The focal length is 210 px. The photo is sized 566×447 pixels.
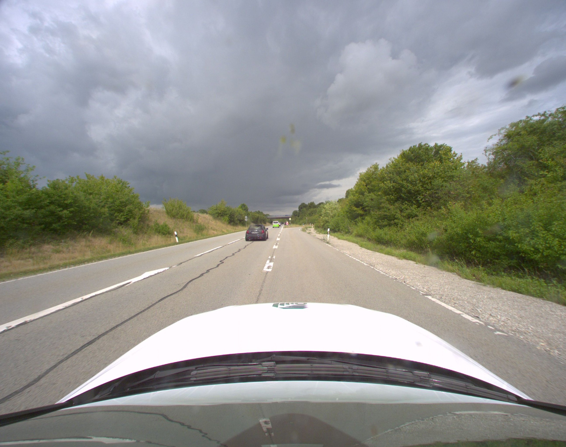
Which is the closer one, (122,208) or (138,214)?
(122,208)

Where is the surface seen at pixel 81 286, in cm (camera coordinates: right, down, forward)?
(-508, 158, 524)

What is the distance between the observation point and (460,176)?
43.0ft

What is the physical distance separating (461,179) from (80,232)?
79.3 ft

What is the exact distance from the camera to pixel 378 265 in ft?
24.3

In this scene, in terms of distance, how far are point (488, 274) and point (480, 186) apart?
5.63m

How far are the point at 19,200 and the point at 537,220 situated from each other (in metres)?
20.9

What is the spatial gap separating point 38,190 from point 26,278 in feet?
38.1

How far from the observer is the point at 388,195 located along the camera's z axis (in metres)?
16.0

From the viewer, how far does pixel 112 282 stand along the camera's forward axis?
559 cm

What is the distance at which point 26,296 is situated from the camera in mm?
4682

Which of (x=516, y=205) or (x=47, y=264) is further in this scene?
(x=47, y=264)

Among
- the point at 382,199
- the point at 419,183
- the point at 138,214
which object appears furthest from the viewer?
the point at 138,214

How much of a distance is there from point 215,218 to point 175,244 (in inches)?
1338

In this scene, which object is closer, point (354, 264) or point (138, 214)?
point (354, 264)

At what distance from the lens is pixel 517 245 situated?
5.55m

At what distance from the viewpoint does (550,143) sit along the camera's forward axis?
901cm

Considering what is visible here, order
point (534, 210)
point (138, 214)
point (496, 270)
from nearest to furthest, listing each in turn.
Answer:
point (534, 210) → point (496, 270) → point (138, 214)

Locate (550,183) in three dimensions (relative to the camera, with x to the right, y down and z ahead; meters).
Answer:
(8.25, -1.21, 6.64)

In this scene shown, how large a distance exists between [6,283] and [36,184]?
9.68 m

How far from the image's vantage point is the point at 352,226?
21.3 metres

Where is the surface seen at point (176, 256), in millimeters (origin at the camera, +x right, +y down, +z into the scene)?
(-5099, 1555, 9788)

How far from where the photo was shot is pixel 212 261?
832 centimetres
